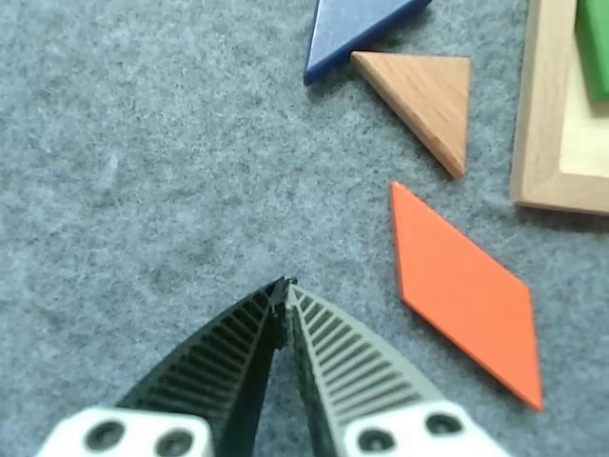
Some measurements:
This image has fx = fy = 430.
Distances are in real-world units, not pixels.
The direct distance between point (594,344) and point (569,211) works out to 4 centimeters.
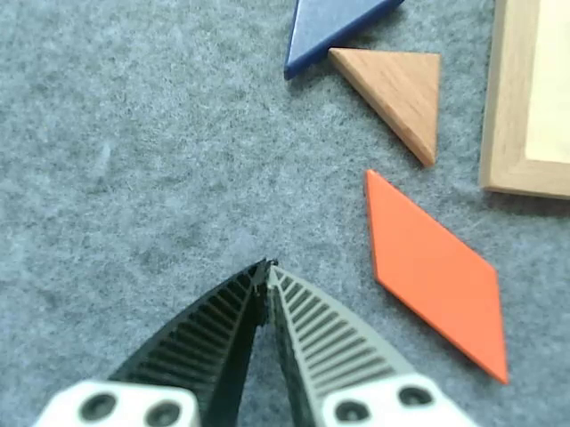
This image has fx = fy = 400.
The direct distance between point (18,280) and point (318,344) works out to 11 centimeters.
